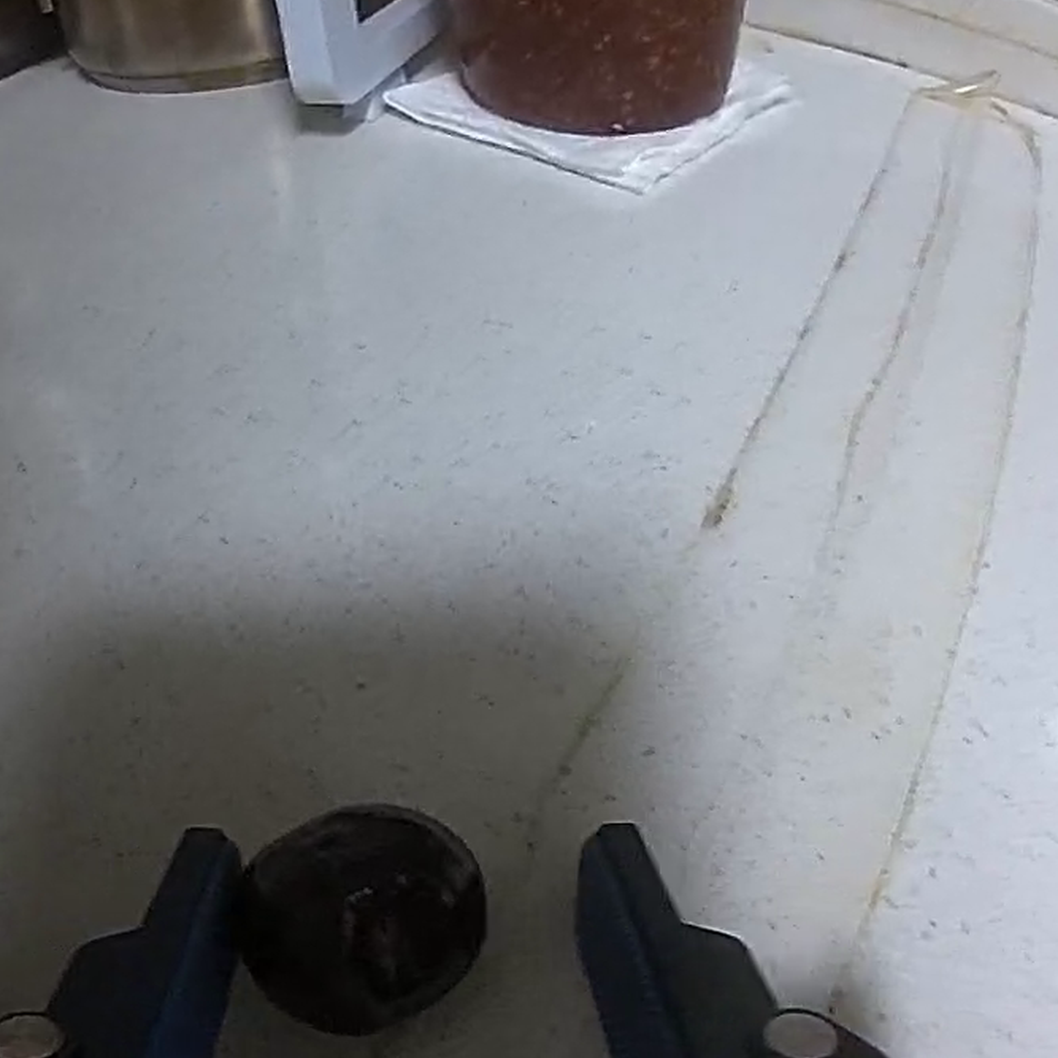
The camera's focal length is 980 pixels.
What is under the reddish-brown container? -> A folded white napkin or paper towel is under it.
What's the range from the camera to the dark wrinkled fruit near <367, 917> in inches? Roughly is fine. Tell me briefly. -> 4 inches.
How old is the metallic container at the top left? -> The photo doesn't show how old it is, so I can't tell.
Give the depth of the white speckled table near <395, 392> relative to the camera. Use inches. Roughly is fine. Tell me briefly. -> Close to 8 inches.
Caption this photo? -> A gripper with open jaws reaches around a dark, round object on a stained, speckled white surface.
